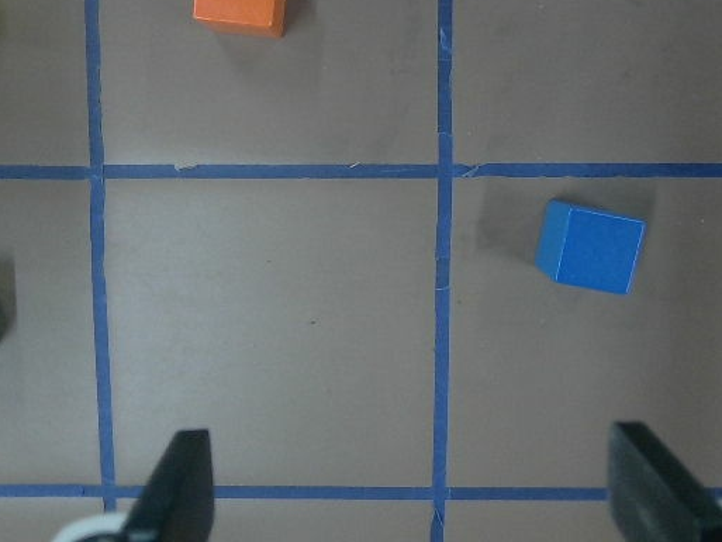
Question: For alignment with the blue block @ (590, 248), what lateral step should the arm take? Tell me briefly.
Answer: About 0.135 m right.

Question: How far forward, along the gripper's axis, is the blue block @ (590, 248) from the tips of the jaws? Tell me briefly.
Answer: About 0.257 m.

